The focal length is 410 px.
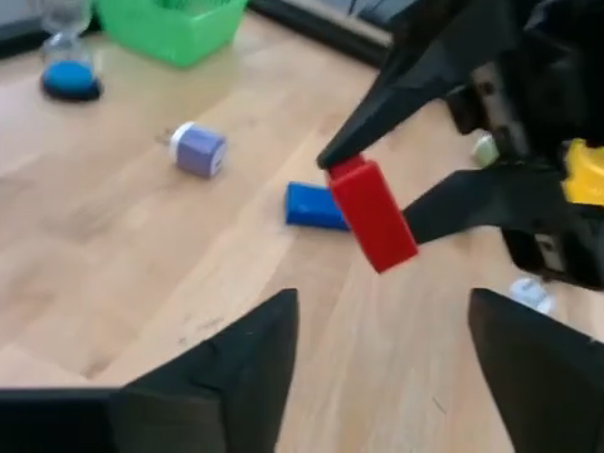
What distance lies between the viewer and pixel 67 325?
228mm

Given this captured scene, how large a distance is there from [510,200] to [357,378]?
0.475ft

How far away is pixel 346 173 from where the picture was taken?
122 millimetres

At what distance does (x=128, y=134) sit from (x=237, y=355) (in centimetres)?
32.7

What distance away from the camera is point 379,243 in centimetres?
12.5

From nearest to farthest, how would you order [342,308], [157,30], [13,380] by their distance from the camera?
[13,380] → [342,308] → [157,30]

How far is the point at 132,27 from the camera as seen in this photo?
0.430m

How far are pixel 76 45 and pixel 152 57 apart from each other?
0.106 m

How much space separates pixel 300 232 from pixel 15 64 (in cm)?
29.2

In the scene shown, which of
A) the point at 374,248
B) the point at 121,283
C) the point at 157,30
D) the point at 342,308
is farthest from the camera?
the point at 157,30

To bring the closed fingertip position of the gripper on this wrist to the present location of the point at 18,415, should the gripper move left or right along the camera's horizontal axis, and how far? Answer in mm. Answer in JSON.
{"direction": "left", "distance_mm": 47}

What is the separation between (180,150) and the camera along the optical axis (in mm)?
324

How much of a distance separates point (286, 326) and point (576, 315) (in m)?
0.342

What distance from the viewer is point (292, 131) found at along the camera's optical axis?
418 millimetres

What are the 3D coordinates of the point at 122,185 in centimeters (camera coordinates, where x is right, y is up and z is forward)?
(-12.9, 3.0, 31.0)

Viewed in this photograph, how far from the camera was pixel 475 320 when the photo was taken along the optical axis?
0.100 m

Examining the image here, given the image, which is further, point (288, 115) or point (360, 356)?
point (288, 115)

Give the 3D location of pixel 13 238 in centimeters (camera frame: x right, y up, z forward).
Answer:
(-17.0, -0.7, 25.8)

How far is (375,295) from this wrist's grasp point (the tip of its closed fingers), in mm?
189

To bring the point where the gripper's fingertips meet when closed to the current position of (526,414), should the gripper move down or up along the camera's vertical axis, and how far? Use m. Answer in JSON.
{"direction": "down", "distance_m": 0.017}

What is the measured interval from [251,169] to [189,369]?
0.995 ft

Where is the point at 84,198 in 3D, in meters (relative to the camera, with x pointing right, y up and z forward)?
(-0.147, 0.019, 0.294)

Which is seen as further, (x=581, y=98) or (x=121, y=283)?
(x=121, y=283)

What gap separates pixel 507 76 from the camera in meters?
0.152

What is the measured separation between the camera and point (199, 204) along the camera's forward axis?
31.5 cm

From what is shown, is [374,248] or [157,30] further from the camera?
[157,30]

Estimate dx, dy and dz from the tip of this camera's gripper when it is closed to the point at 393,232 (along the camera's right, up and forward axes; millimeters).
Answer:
(7, 18, 16)
